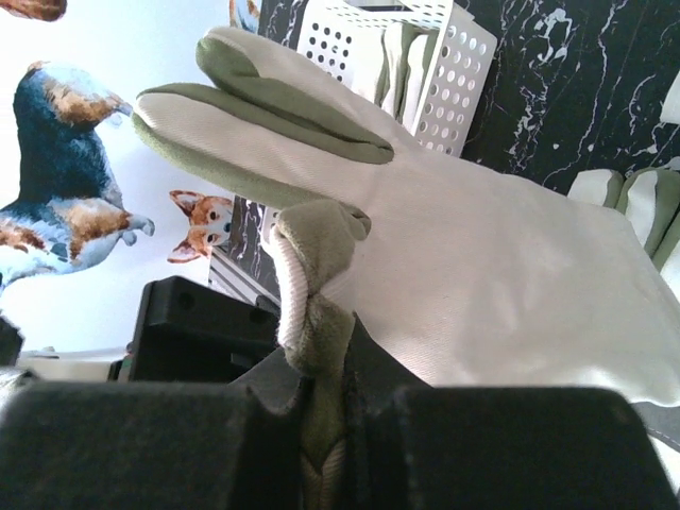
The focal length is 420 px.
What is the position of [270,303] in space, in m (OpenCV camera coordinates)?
(-0.114, 0.071, 0.678)

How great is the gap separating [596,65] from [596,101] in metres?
0.027

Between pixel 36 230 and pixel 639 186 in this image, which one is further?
pixel 36 230

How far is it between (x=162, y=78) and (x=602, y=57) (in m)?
0.653

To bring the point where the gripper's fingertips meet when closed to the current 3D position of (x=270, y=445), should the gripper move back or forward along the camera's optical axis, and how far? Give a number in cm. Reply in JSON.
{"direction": "back", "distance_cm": 10.8}

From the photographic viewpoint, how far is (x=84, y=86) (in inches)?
25.03

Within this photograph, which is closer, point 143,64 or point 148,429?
point 148,429

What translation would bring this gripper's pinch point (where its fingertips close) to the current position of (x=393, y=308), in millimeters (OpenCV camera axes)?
(23, -1, 13)

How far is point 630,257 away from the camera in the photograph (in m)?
0.241

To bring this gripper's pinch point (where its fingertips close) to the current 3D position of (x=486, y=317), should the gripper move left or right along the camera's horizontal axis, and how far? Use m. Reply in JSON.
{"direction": "right", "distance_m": 0.065}

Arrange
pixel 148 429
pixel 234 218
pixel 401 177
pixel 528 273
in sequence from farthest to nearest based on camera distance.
pixel 234 218
pixel 528 273
pixel 401 177
pixel 148 429

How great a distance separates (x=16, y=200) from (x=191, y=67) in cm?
35.2

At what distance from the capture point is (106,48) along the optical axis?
63.7 centimetres

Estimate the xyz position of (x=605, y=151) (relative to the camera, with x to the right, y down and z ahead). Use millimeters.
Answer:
(197, -81, 307)

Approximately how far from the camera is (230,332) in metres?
0.178

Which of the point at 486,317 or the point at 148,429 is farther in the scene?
the point at 486,317

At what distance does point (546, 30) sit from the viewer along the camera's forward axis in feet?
1.109

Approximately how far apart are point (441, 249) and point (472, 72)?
0.252 meters

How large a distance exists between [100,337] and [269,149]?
0.787 m

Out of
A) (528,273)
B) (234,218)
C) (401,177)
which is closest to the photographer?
(401,177)

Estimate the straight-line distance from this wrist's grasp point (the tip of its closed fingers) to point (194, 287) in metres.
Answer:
0.064

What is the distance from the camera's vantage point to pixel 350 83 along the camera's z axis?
0.510 m

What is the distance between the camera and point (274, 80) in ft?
0.503

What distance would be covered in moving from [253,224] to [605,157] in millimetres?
557

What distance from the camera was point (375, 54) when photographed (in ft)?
1.463

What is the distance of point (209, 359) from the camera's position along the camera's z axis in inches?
7.28

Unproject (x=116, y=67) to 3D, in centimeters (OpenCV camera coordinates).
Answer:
(-35.6, -30.5, 65.3)
